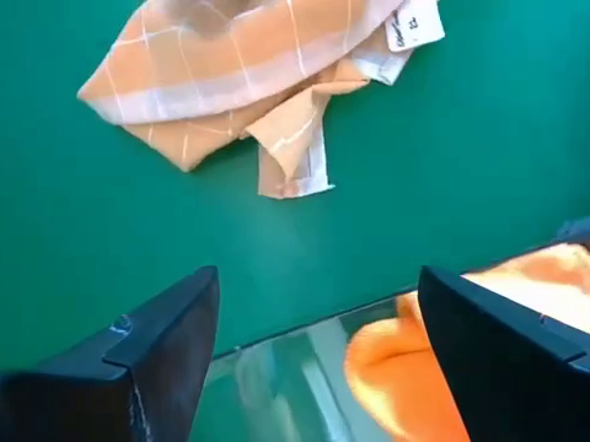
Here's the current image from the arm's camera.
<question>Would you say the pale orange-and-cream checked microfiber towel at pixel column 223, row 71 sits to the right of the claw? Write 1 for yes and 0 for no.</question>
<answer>0</answer>
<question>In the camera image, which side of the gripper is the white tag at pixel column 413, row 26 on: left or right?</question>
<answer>Right</answer>
